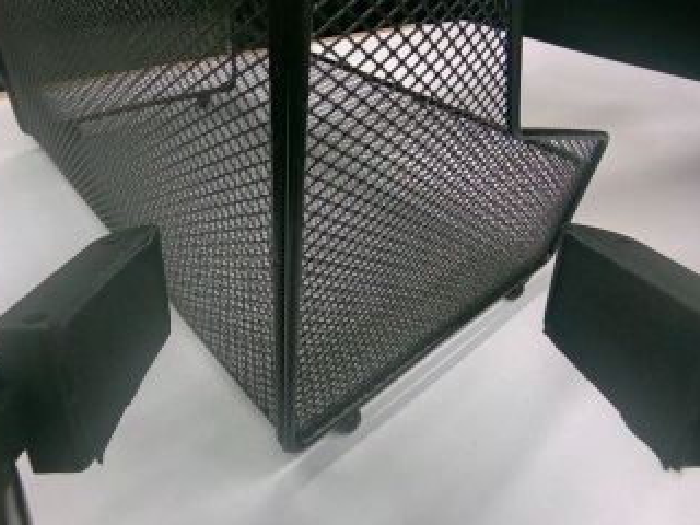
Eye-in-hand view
Camera-to-pixel [84, 62] range?
16.6 centimetres
Find the depth of pixel [136, 86].
13.6 centimetres
Looking at this photo, what's the depth of pixel [79, 366]?
6.8 centimetres
depth of pixel [377, 429]
17.6 centimetres
Could you check which is nearer to the camera, pixel [165, 449] or pixel [576, 427]?
Pixel [165, 449]
how far away is pixel [182, 259] from the camera in this shot
16.5 centimetres
Pixel [79, 366] and pixel [182, 259]: distance?
10.0 centimetres
